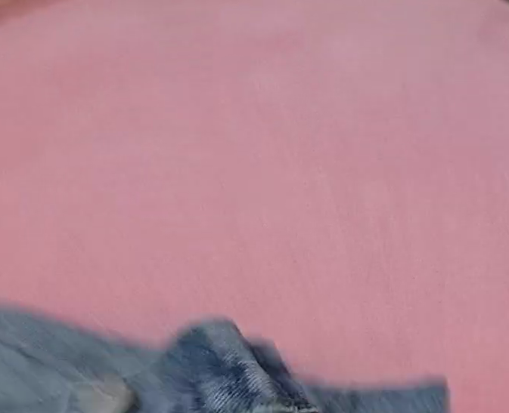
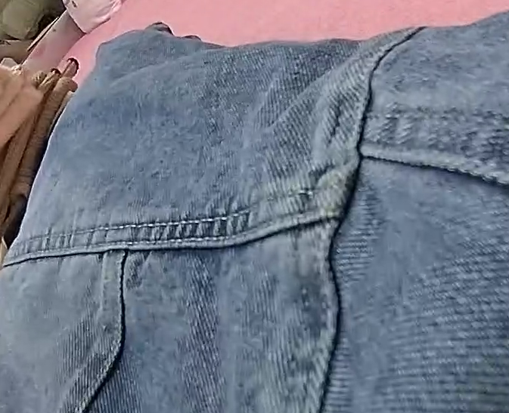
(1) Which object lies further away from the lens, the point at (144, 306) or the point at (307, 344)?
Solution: The point at (144, 306).
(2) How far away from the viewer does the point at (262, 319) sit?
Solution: Around 9.0cm.
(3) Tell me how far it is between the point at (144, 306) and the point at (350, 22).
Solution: Around 21.0cm.
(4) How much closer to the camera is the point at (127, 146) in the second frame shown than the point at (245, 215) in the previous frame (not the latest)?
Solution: 6.5cm.
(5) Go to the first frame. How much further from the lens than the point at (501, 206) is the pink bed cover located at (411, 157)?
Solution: Around 3.6cm.
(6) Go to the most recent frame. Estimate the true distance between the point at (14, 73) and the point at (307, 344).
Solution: Around 56.1cm.
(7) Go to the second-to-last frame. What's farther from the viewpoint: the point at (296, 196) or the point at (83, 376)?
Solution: The point at (296, 196).
